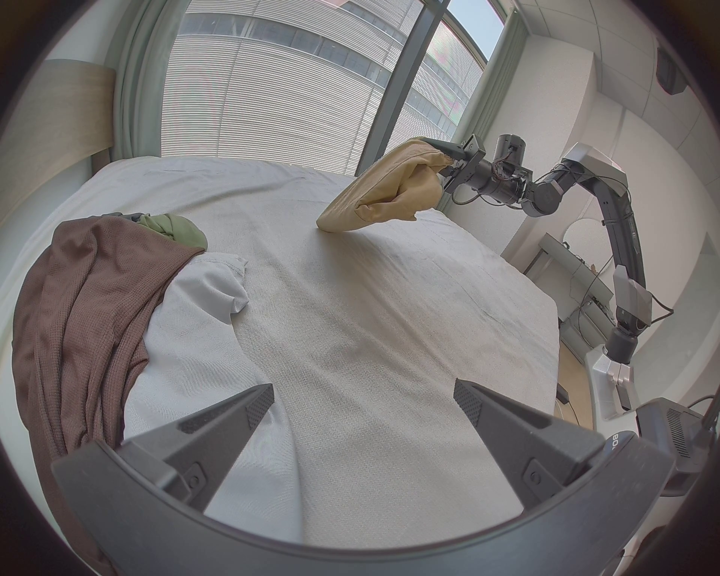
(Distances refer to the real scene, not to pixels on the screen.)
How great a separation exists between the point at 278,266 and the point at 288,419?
0.217 metres

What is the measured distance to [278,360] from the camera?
0.182 meters

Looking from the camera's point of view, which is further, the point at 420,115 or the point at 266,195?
the point at 420,115

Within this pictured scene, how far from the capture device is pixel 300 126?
94.5 cm

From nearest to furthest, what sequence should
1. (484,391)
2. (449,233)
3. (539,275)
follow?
(484,391), (449,233), (539,275)

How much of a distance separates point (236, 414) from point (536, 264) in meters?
2.763

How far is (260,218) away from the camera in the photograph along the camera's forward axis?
14.61 inches

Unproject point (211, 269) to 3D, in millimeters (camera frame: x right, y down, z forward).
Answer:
(-162, -22, 180)

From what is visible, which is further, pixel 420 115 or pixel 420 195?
pixel 420 115

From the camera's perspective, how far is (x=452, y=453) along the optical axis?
15.4 centimetres

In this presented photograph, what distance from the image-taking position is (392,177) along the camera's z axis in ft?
0.805

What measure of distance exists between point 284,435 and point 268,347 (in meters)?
0.090

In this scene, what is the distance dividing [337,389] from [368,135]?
1609 millimetres

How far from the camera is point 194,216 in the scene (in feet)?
0.987

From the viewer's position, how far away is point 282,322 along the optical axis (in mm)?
218

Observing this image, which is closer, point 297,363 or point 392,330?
point 297,363

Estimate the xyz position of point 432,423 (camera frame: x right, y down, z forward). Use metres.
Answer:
(0.078, 0.147, 0.178)

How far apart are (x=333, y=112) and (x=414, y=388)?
58.69 inches

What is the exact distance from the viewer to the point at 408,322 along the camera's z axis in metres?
0.294

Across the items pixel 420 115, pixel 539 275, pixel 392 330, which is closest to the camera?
pixel 392 330

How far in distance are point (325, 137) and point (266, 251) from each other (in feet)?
3.996

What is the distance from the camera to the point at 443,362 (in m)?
0.254

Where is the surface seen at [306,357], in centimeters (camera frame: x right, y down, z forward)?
(-5.7, 7.2, 19.6)
